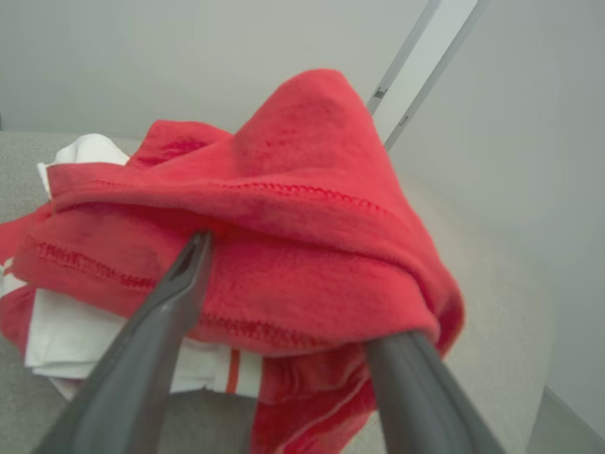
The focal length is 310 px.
| camera depth of the spot at pixel 101,108 | 0.58 meters. |
| the spot at pixel 301,33 distance from lens | 0.77 meters. |
| the spot at pixel 51,271 range from camera | 0.10 meters. |
| the spot at pixel 69,225 depth from viewpoint | 0.10 meters. |
| the spot at pixel 51,271–the spot at pixel 101,108 distance | 0.63 meters. |
| distance camera to the spot at pixel 424,17 | 0.99 meters. |
| the spot at pixel 69,225 ↔ the spot at pixel 583,161 distance | 0.92 meters. |
